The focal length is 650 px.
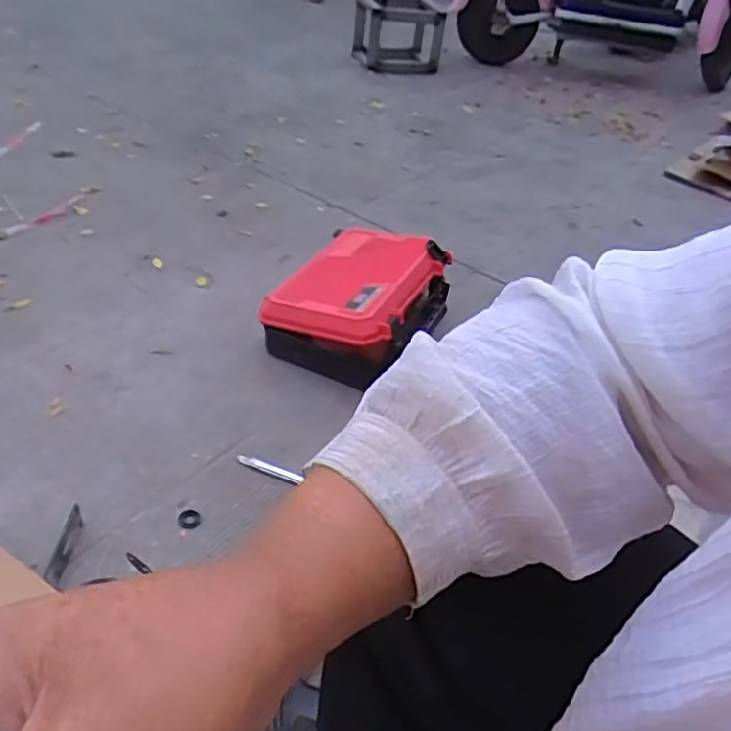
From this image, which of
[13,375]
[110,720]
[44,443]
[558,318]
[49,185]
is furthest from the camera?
[49,185]

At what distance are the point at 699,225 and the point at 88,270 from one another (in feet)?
5.96

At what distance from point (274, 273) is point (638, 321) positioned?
1.23 metres

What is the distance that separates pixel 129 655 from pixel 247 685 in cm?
3.4

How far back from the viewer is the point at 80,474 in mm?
934

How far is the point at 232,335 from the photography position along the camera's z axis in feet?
4.12

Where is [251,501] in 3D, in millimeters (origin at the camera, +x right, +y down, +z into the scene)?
(-168, 200, 943)

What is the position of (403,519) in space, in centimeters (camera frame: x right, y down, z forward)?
(1.3, 5.4, 22.5)

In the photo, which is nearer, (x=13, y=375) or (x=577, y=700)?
(x=577, y=700)

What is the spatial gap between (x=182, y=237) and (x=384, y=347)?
671 millimetres

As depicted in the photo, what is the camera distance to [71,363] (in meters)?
1.13

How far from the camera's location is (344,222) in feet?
5.42

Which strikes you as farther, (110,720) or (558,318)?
(558,318)

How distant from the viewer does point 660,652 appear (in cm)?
25.7

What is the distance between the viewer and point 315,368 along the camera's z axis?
120.1 centimetres

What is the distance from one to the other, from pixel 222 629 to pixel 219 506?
77.8 centimetres

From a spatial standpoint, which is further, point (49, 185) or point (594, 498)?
point (49, 185)

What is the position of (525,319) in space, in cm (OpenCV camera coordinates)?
(7.1, -2.0, 28.9)

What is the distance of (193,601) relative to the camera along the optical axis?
0.605 feet

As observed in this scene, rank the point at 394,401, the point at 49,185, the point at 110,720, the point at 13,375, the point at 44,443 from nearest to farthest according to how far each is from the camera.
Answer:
1. the point at 110,720
2. the point at 394,401
3. the point at 44,443
4. the point at 13,375
5. the point at 49,185

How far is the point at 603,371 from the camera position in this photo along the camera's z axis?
268 millimetres

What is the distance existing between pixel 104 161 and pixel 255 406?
40.20 inches

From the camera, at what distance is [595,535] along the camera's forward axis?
0.918ft
